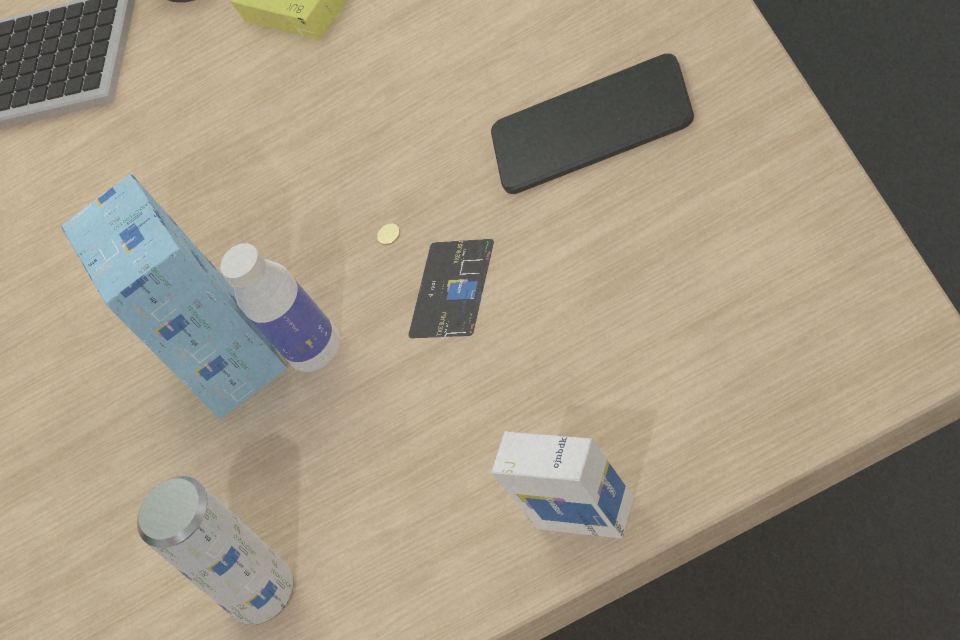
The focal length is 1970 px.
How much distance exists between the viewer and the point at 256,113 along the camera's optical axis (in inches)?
66.09

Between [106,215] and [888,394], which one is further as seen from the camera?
[106,215]

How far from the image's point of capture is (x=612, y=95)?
152.0 cm

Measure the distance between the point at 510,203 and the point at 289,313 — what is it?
195 mm

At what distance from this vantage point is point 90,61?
69.92 inches

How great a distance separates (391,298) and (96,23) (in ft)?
1.590

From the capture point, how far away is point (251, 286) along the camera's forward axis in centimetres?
142.3

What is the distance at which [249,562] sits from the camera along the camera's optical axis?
4.412 feet

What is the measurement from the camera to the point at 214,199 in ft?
5.389

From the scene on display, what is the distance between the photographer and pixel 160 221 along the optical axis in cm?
140.5

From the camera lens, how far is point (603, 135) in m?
1.501

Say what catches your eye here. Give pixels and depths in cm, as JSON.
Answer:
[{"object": "box", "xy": [171, 296], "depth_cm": 140.8}, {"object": "can", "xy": [214, 550], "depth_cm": 131.3}]

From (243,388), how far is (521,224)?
0.246m

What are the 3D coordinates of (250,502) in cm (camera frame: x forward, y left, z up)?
(145.6, 16.9, -13.5)

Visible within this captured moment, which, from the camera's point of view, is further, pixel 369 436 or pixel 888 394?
pixel 369 436

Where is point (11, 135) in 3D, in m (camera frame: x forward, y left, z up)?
(1.791, 0.426, 0.168)

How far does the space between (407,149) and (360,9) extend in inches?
6.97

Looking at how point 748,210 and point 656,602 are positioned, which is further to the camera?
point 656,602
